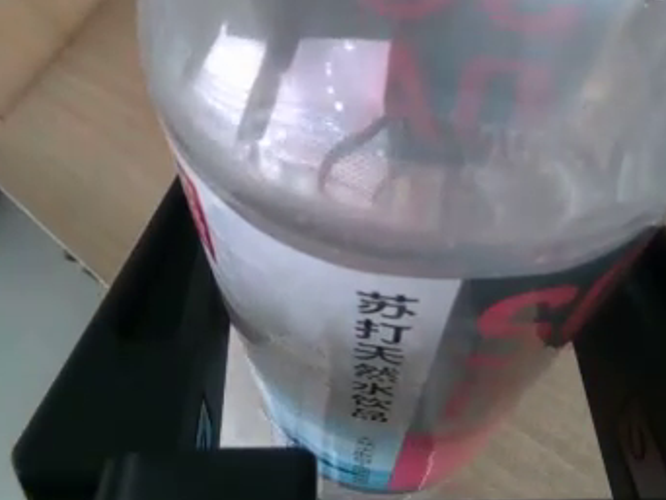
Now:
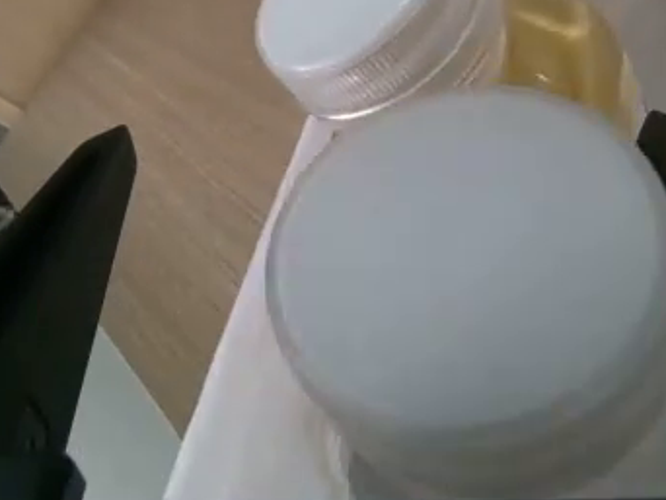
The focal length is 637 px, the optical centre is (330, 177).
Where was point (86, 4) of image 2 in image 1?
[59, 42]
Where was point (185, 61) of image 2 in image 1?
[145, 85]
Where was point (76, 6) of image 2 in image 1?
[52, 43]
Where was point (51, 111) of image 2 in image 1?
[29, 122]
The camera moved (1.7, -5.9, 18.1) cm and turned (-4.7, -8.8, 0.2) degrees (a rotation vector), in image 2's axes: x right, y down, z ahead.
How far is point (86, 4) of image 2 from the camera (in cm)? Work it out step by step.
Same point in image 1: (59, 42)
Lens distortion: small
Without the rotation = (59, 42) rotated by (4.7, 8.8, -0.2) degrees = (164, -5)
Parallax in x = 164 − 86 = 78 px
Pixels from centre = 164 − 330 = -166 px
Depth = (focal length × move right − pixels from centre × move ahead) / parallax = (637 × 1.7 − (-166) × 18.1) / 78 = (1082.9 − (-3004.6)) / 78 = 4087.5 / 78 = 52.4 cm
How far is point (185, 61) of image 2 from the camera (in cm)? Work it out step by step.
Same point in image 1: (145, 85)
Lens distortion: small
Without the rotation = (145, 85) rotated by (4.7, 8.8, -0.2) degrees = (245, 35)
Parallax in x = 245 − 185 = 60 px
Pixels from centre = 245 − 330 = -85 px
Depth = (focal length × move right − pixels from centre × move ahead) / parallax = (637 × 1.7 − (-85) × 18.1) / 60 = (1082.9 − (-1538.5)) / 60 = 2621.4 / 60 = 43.7 cm
